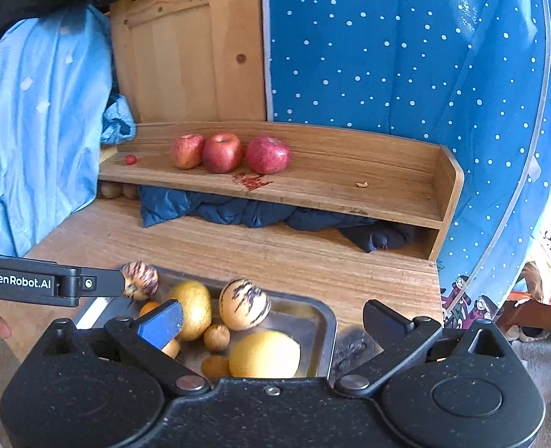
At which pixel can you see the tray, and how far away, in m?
(330, 336), 0.264 m

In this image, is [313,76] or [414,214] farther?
[313,76]

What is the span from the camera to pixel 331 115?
0.411 meters

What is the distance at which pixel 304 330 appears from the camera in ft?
0.941

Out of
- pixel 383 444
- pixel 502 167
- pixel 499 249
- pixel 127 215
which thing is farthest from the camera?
pixel 127 215

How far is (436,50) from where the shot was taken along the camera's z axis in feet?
0.933

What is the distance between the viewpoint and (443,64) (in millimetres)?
293

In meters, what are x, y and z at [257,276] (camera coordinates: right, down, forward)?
(-0.024, 0.068, 0.359)

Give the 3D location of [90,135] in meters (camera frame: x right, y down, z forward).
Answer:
(-0.380, -0.188, 0.464)

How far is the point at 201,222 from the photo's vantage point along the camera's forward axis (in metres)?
0.459

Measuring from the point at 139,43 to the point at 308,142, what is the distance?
1.349 ft

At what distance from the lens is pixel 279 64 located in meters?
0.388

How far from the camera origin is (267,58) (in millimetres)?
390

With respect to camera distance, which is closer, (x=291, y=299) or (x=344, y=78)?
(x=291, y=299)

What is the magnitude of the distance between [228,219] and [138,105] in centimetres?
34.6

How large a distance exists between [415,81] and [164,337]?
0.425 m

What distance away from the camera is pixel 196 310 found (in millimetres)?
262

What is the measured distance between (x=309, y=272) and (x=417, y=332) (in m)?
0.284
